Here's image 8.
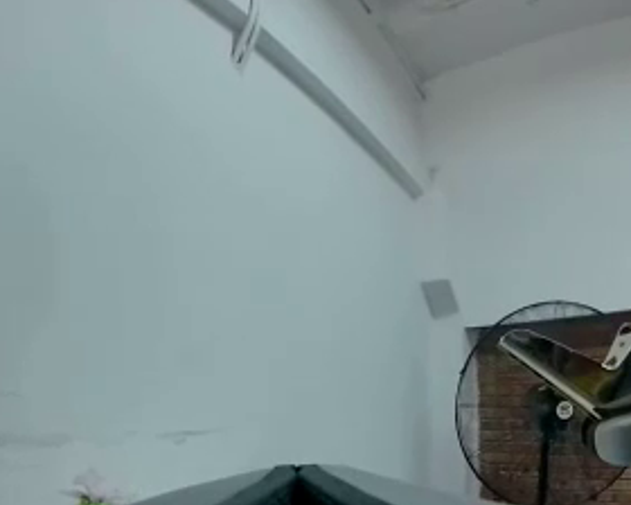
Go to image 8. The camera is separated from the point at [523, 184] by 1.68 m.
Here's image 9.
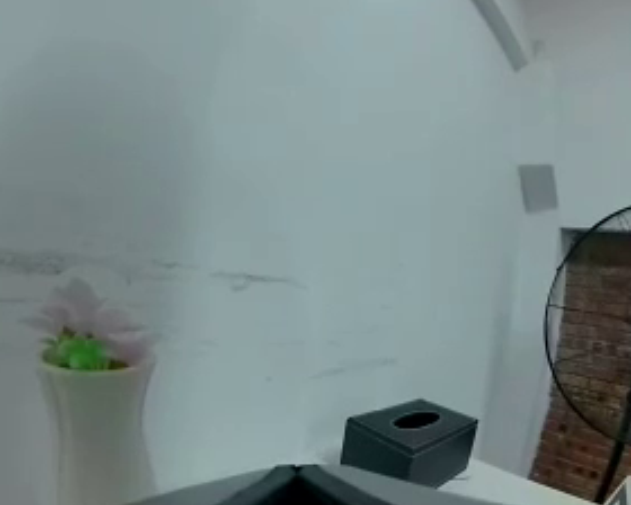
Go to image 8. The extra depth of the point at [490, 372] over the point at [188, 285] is 0.97 m.
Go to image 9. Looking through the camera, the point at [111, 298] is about 0.33 m away.
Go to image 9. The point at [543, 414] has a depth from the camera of 1.35 m.
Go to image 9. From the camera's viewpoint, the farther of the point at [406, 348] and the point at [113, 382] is the point at [406, 348].
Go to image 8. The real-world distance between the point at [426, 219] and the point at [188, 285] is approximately 1.44 m.
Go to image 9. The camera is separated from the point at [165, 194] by 0.38 m.
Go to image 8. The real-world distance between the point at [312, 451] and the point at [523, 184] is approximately 1.67 m.
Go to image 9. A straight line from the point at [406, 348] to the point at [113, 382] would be 0.68 m long.
